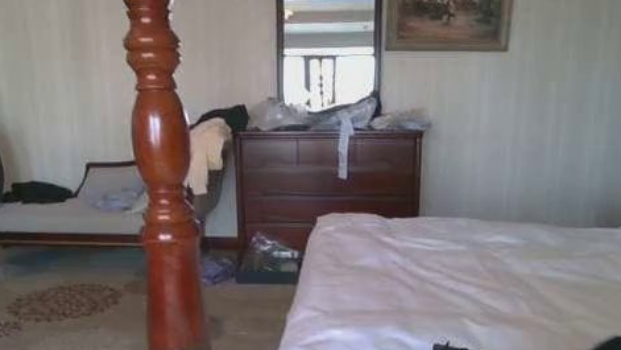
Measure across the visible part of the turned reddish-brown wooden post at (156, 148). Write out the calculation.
Real size ≈ 7.1 cm
Endpoints: (135, 151), (187, 146)
Apparent size = √((187 − 135)² + (151 − 146)²) = 52 px
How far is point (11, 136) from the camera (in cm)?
391.8
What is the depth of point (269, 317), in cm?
262.2
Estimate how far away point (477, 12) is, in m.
3.424
